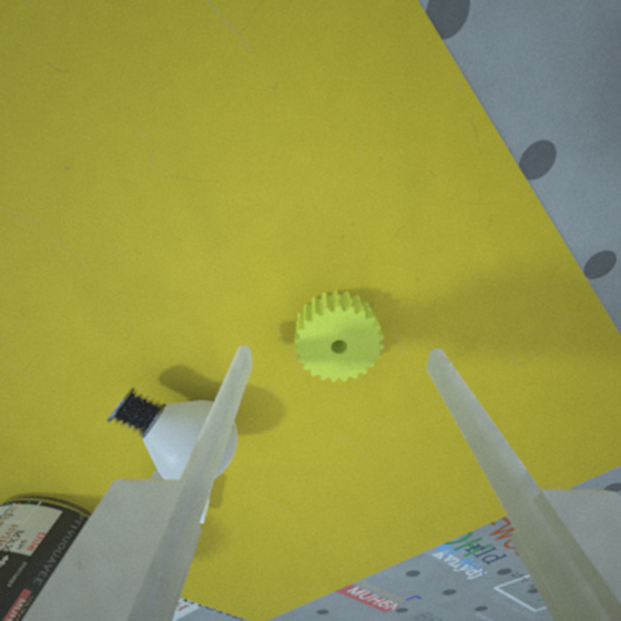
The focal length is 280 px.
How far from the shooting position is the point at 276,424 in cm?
15.6

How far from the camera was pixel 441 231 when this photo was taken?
0.356ft

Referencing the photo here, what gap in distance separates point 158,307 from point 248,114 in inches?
3.37

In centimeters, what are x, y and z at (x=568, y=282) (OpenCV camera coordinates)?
(11.1, -1.2, 11.9)

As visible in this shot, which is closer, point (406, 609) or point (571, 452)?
point (571, 452)

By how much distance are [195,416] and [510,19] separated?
0.18m

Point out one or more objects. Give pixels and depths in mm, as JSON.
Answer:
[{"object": "gear", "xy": [337, 327], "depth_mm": 110}, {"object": "bulb", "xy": [170, 430], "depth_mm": 119}]

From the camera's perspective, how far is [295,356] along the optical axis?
0.14 m

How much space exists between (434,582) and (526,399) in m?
0.22

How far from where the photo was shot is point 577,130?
0.10m

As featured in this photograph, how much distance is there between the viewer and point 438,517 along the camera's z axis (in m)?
0.20

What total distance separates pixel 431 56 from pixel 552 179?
0.06m

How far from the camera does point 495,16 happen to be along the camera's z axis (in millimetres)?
82

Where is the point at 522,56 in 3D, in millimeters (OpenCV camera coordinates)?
(66, -79, 86)

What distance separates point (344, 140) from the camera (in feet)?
0.31

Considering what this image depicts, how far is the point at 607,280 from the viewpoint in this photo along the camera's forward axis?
0.392 ft

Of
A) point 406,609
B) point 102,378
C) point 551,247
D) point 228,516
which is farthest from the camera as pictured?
point 406,609

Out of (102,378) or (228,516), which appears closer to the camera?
(102,378)
